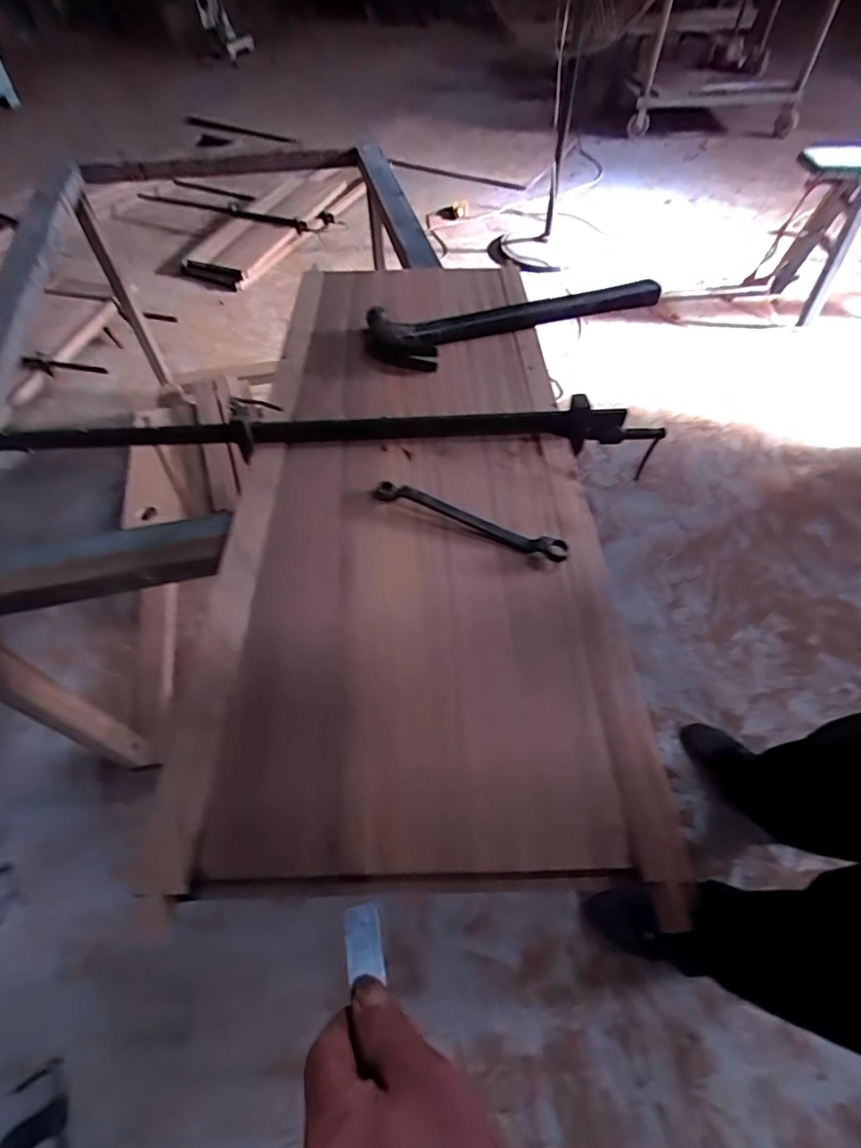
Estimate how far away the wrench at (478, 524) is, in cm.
48.3
